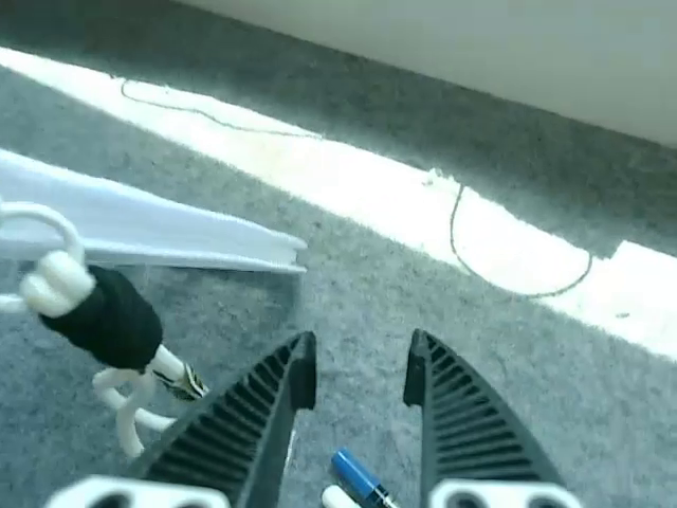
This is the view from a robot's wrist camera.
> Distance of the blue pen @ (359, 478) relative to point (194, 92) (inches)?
It comes to 13.3 inches.
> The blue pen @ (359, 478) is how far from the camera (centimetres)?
Roughly 22.8 centimetres.
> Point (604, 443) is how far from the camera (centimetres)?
Looks like 24.5 centimetres.
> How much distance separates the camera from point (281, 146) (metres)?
0.373 metres from the camera.
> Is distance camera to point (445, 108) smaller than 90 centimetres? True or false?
true
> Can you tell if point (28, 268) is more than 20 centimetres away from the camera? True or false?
true
